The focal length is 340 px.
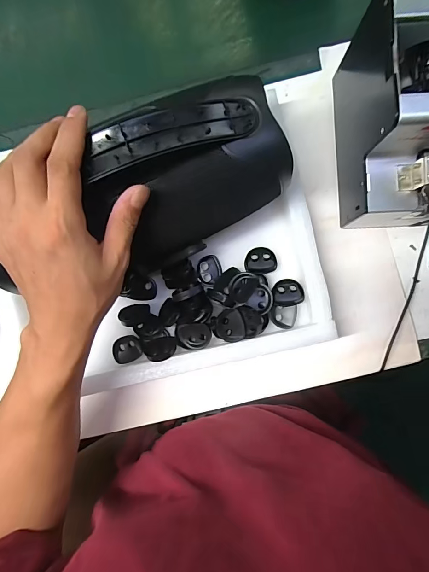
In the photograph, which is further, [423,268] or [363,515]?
[423,268]

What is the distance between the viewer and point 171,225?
1.040 feet

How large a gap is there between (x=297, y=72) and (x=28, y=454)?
0.498 m

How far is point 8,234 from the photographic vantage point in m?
0.242

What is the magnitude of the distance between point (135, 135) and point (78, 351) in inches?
6.72

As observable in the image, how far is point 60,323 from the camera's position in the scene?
0.839 ft

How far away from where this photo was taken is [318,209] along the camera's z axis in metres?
0.410

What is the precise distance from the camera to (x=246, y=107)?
0.898 ft

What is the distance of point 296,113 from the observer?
409 mm

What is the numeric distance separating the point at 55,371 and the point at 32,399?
0.033 metres

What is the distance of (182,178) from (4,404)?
0.243 metres

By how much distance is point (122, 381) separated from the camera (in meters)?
0.362

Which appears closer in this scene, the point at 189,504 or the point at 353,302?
the point at 189,504

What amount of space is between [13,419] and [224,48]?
477 mm

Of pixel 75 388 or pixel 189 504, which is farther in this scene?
pixel 75 388

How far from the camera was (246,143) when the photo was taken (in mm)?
274

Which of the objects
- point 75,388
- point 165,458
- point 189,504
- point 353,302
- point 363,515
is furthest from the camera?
point 353,302

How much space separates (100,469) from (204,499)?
0.385 m

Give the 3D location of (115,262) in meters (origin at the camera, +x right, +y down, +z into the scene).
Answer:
(-0.077, -0.018, 0.261)

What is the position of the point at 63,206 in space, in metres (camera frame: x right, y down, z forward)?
(-0.103, -0.054, 0.230)

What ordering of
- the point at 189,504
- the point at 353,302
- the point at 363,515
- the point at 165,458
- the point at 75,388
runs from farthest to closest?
the point at 353,302 → the point at 165,458 → the point at 75,388 → the point at 189,504 → the point at 363,515

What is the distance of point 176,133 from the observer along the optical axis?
25.1cm

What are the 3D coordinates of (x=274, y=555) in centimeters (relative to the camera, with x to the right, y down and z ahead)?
(3.6, 16.2, 20.2)
